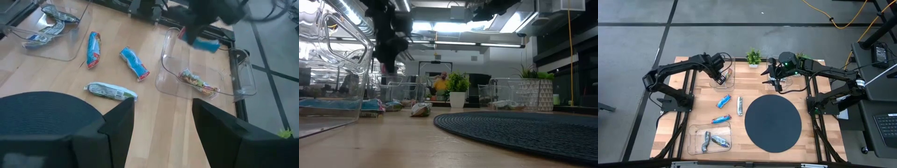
Operator: What's the camera's distance to the red-and-green bar near (198, 81)?
Robot: The range from the camera to the red-and-green bar near (198, 81) is 46.8cm.
Operator: Which way to the red-and-green bar near (198, 81) from the tool tip, left or right?
Robot: The side of the gripper that the red-and-green bar near (198, 81) is on is the right.
